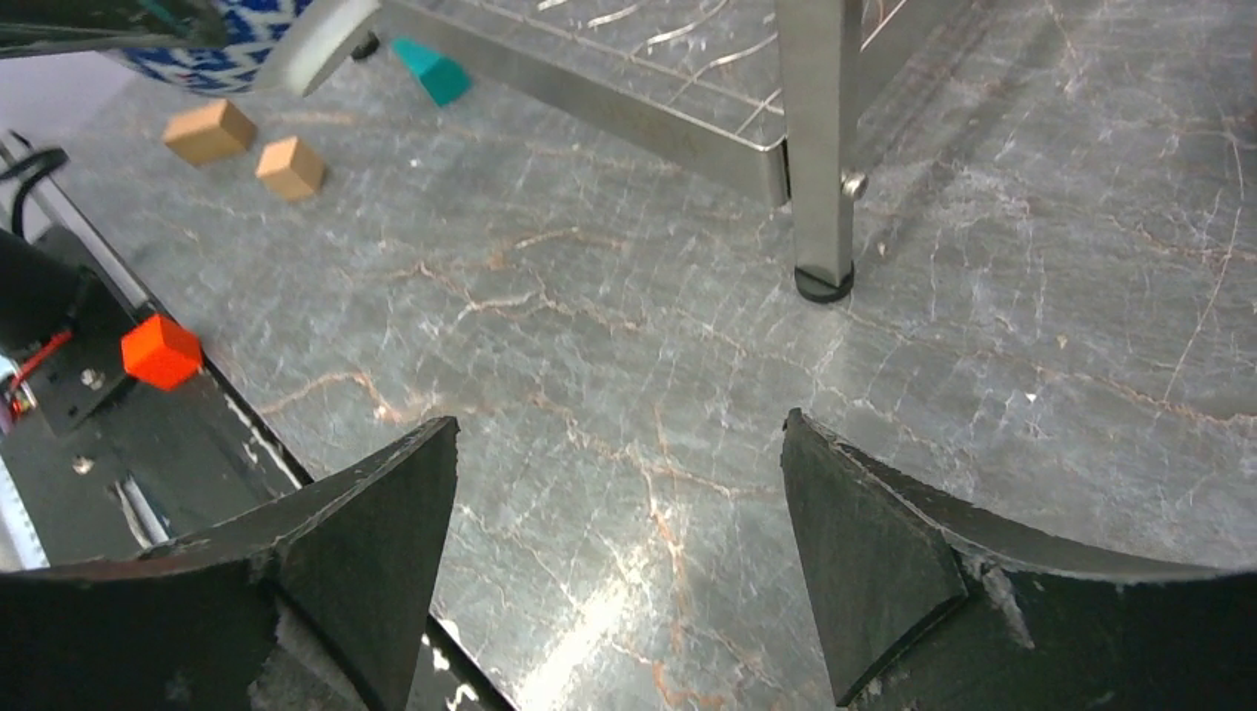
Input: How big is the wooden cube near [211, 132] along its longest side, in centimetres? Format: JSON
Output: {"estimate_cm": 5.6}
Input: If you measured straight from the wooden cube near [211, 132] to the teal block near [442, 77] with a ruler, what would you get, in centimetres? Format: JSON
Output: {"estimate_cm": 17.7}
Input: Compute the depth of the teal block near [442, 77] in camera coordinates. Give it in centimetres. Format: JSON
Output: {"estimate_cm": 38.3}
